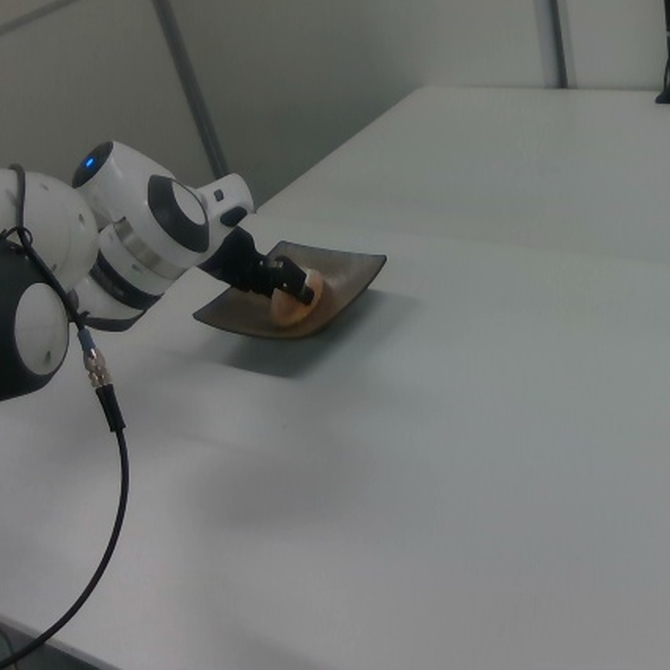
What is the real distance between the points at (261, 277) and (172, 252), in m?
0.228
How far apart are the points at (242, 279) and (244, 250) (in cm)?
7.0
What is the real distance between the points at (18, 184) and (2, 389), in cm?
19.5
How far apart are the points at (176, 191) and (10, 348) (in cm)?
45.0
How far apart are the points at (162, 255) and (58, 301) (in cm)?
34.2
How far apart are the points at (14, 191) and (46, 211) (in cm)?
3.1
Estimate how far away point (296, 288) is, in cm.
128.7
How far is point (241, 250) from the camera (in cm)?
123.7
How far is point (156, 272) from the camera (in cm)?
107.1
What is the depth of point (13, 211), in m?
0.771
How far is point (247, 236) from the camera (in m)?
1.256
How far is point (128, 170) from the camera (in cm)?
109.0
